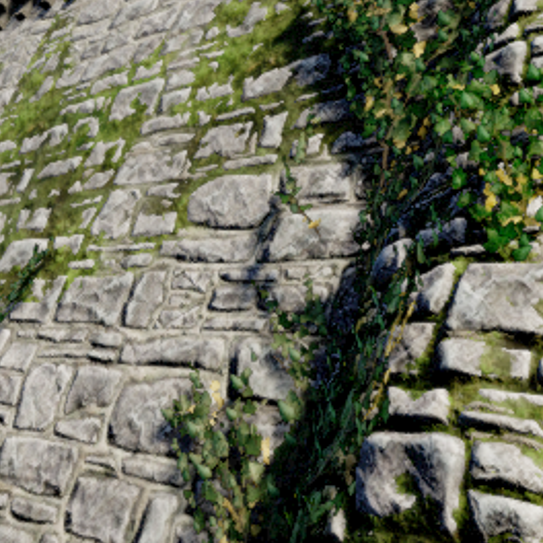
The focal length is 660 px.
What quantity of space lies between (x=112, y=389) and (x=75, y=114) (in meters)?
5.50

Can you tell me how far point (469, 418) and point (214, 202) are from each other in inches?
175

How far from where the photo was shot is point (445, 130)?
4.75 m

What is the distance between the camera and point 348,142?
680cm

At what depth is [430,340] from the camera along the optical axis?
418 cm

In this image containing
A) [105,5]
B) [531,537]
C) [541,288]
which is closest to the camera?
[531,537]

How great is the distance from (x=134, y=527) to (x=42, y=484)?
1460mm

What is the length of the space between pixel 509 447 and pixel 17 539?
5251 mm

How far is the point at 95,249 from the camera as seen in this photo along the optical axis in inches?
331

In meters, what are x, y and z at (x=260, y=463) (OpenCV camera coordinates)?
(-0.11, 1.50, 5.56)

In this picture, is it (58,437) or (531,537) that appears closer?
(531,537)

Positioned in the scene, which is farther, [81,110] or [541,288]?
[81,110]

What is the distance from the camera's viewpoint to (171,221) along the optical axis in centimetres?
783

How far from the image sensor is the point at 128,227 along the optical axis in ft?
27.1

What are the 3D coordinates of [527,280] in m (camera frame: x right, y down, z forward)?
(1.47, 0.02, 3.99)

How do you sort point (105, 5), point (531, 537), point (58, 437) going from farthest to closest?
1. point (105, 5)
2. point (58, 437)
3. point (531, 537)

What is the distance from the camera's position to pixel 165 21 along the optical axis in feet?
34.1

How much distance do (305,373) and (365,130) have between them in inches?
95.8

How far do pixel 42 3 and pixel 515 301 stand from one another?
13.3 meters

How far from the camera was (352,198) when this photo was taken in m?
6.43

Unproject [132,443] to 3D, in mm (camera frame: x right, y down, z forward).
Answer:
(-1365, 1611, 6561)

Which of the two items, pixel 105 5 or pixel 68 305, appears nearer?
pixel 68 305

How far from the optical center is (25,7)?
14.3 m
